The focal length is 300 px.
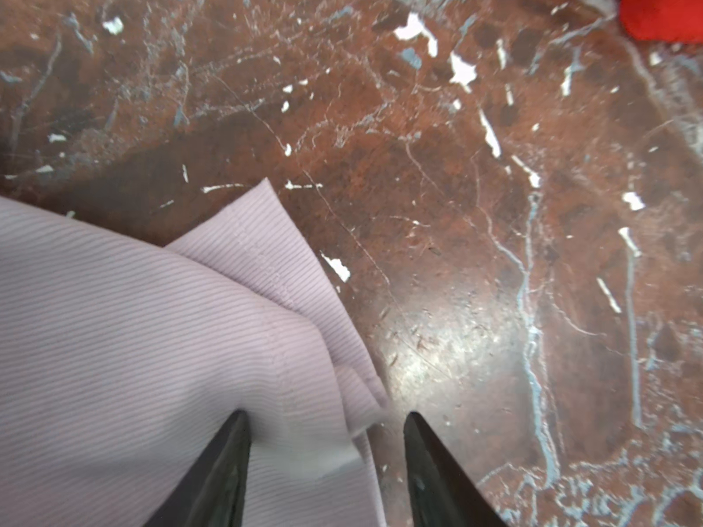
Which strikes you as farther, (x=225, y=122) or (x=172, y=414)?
(x=225, y=122)

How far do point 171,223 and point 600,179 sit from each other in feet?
0.537

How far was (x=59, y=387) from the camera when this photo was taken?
7.9 centimetres

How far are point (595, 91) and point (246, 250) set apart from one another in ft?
0.470

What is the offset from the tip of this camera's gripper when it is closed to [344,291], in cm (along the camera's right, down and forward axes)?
(0.5, -4.1, 1.7)

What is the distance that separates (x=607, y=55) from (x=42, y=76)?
20.9 centimetres

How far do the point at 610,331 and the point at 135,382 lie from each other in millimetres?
169

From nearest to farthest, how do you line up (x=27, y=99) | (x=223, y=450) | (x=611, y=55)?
(x=223, y=450) → (x=27, y=99) → (x=611, y=55)

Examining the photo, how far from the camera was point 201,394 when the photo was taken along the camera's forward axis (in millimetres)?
84

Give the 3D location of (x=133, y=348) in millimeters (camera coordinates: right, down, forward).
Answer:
(-63, 23, 81)

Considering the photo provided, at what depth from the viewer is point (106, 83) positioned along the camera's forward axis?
9.9 centimetres

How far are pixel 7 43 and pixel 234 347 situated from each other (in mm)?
129

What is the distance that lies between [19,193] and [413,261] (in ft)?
0.470

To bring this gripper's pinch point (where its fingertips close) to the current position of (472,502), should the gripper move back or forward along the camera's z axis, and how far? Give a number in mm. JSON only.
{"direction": "back", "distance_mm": 31}

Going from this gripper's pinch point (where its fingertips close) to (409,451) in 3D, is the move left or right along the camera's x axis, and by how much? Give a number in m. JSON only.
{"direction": "right", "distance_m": 0.025}

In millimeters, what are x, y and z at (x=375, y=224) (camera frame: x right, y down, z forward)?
(8, -14, 112)

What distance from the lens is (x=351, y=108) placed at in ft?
0.360

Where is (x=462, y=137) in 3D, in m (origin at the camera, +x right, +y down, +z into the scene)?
(0.041, -0.044, 0.115)

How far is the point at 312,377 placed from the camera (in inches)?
3.31

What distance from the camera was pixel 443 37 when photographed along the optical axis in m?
0.113

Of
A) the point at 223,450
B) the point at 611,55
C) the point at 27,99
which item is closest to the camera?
the point at 223,450

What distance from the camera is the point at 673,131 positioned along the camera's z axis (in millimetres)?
125

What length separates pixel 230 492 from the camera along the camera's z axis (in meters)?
0.077

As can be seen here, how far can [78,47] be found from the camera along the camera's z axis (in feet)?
0.320

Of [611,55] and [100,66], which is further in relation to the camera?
[611,55]

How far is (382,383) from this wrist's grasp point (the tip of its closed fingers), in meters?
0.024

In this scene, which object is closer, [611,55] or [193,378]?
[193,378]
